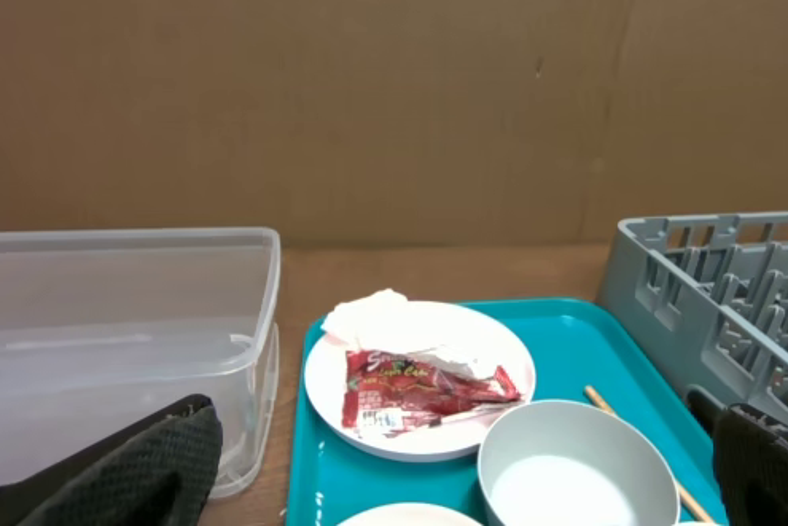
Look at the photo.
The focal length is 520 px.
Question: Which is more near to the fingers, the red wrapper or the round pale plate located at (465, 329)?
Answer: the red wrapper

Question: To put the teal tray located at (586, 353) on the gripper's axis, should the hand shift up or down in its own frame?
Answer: down

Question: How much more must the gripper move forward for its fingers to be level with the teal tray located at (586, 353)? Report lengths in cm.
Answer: 32.6 cm

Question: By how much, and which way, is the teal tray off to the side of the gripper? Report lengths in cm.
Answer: right: 11.2 cm

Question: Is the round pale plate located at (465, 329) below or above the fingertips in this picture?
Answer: above

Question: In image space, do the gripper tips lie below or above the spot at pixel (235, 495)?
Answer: above

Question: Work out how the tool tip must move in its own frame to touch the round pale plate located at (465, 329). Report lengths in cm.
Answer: left: 0.4 cm; down: 21.2 cm; forward: 32.4 cm

